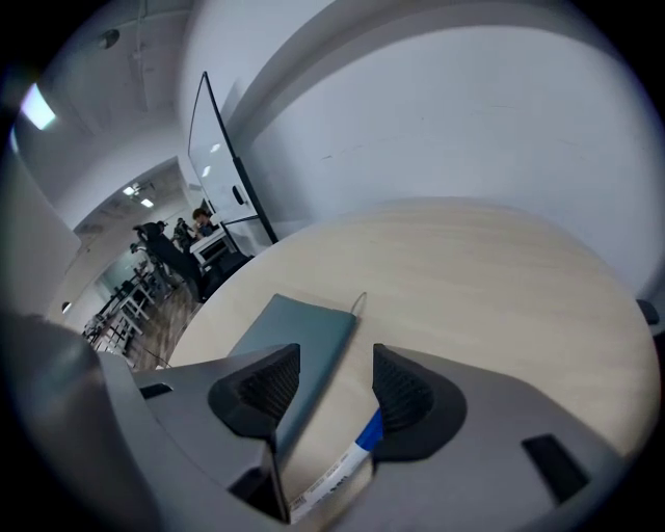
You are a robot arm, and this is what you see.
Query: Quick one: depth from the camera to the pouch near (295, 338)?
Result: Estimated at 20 cm.
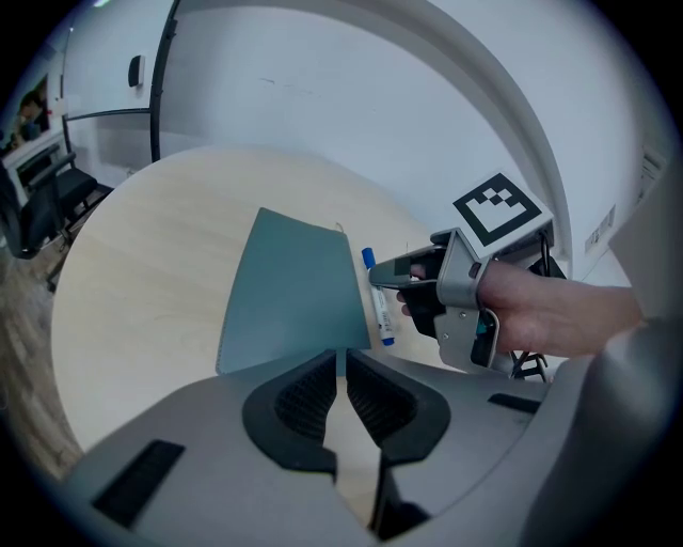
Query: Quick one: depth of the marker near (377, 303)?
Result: Estimated at 22 cm.
